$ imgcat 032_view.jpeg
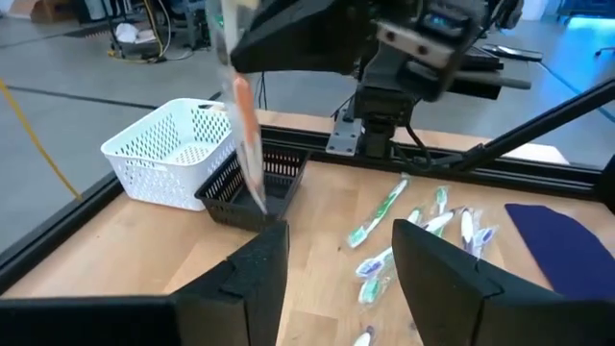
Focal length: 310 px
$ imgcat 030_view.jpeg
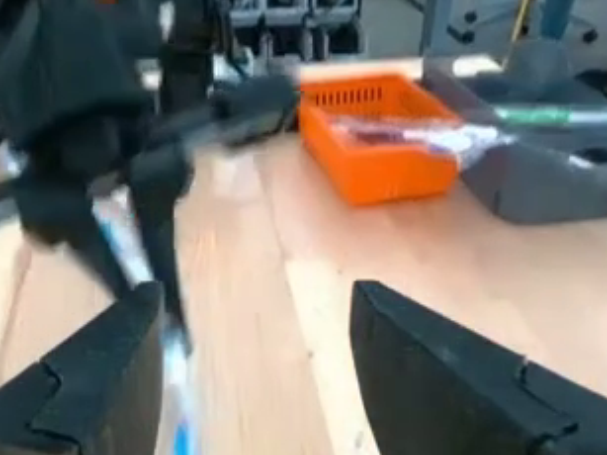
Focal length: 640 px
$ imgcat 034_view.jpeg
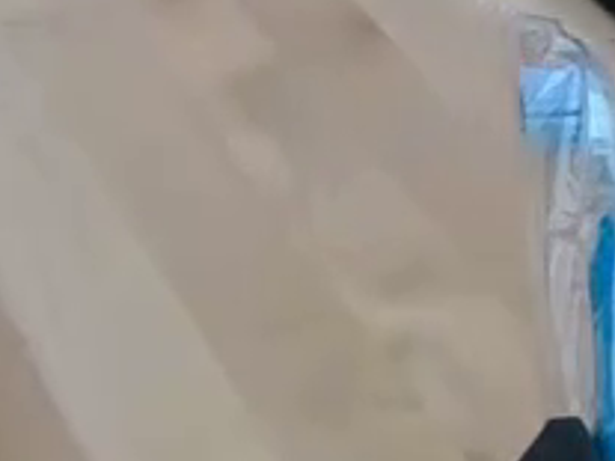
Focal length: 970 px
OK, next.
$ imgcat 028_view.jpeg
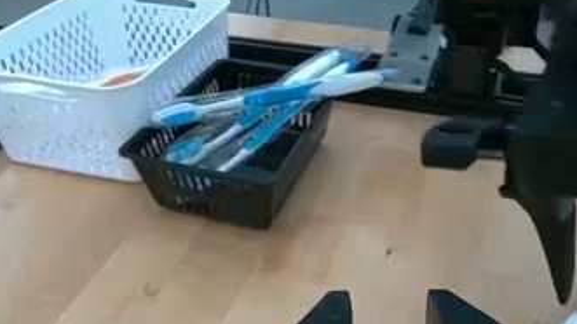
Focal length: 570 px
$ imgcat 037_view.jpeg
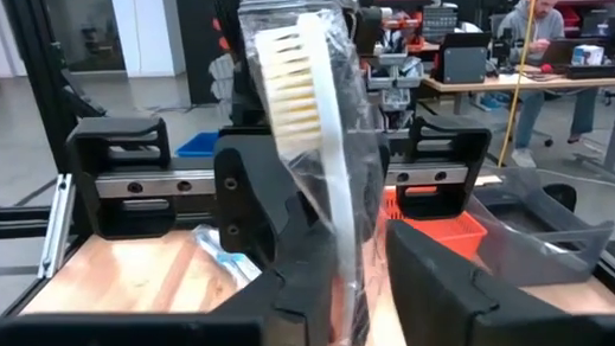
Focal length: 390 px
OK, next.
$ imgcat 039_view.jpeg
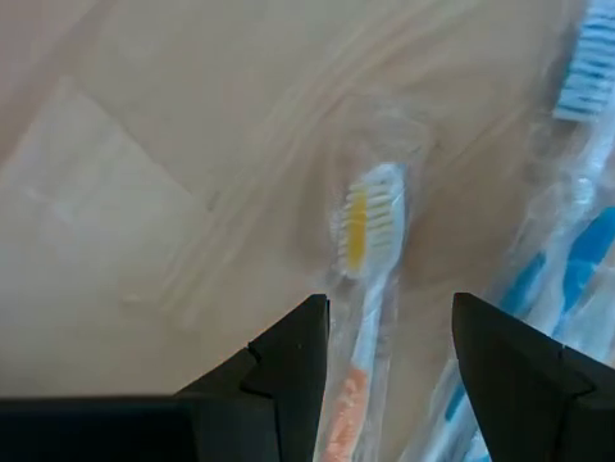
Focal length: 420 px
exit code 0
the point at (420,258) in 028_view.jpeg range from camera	0.358 m.
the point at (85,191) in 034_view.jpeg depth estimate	0.360 m.
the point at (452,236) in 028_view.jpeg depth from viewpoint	0.374 m.
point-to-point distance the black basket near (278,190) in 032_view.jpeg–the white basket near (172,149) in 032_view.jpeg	0.214 m.
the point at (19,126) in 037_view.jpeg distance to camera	4.166 m.
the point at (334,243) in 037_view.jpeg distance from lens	0.094 m.
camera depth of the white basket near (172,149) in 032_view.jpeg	0.544 m.
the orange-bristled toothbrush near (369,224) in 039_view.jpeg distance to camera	0.124 m.
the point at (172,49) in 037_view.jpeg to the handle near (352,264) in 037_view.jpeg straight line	5.504 m.
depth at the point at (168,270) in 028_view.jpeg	0.360 m.
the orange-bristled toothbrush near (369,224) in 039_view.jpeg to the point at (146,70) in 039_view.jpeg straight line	0.076 m.
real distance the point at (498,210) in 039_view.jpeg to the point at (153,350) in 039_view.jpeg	0.123 m.
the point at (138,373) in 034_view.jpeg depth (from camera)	0.308 m.
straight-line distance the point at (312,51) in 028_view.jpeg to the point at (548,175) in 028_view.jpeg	0.384 m.
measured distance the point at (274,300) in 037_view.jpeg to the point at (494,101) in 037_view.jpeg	3.995 m.
